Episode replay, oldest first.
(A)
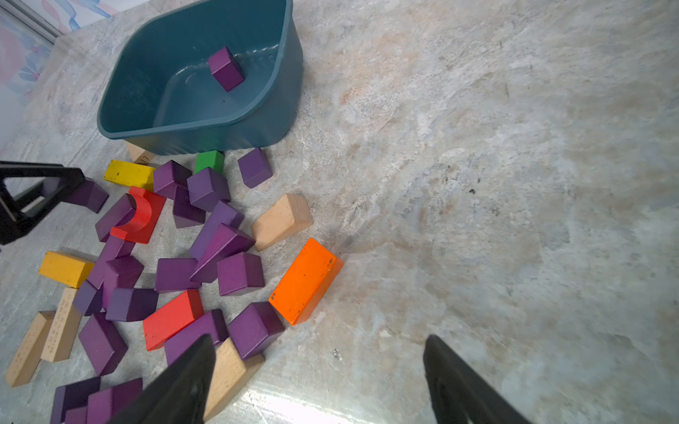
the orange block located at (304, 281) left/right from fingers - 2 cm left.
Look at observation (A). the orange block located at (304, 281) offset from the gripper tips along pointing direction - 10 cm.
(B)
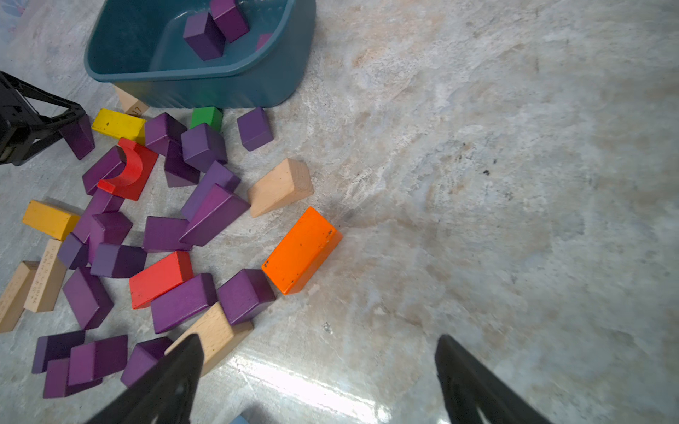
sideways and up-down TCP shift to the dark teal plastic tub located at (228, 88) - 10 cm left; 8 cm up.
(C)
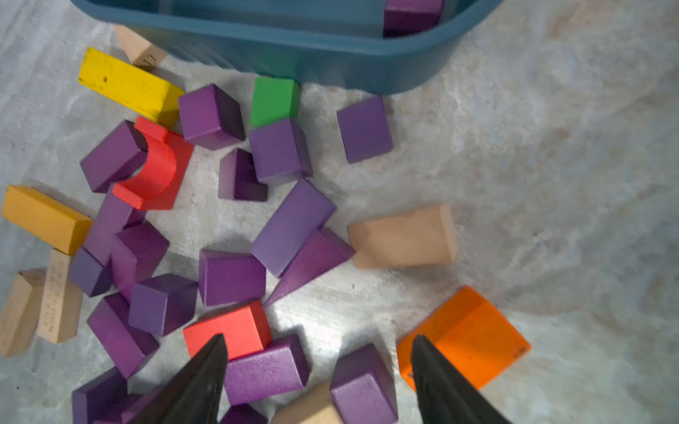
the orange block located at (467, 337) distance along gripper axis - 2 cm.
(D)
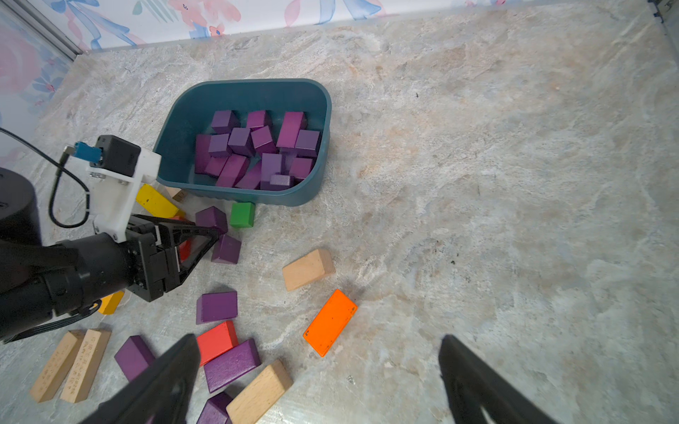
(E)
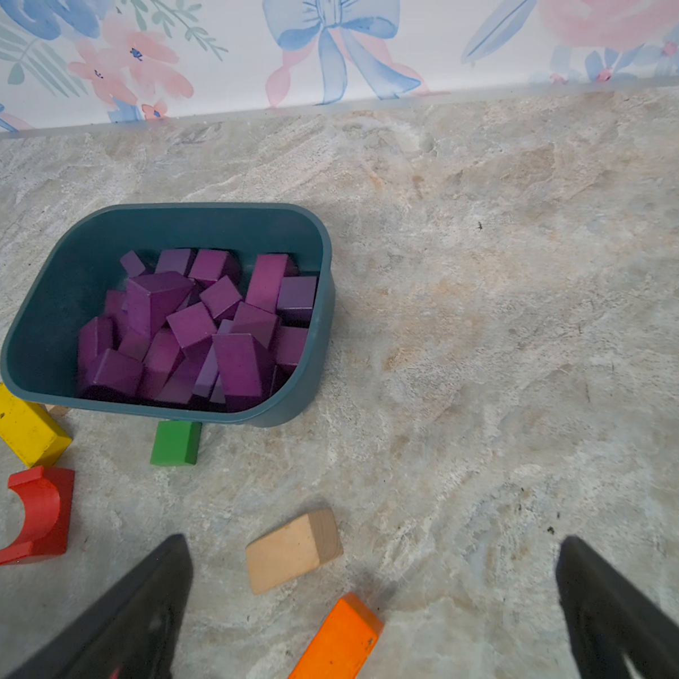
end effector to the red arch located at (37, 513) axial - 14 cm.
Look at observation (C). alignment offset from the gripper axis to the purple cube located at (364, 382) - 2 cm right; 6 cm down.
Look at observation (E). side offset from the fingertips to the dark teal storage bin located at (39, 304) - 28 cm left.
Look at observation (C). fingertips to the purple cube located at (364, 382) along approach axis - 2 cm.
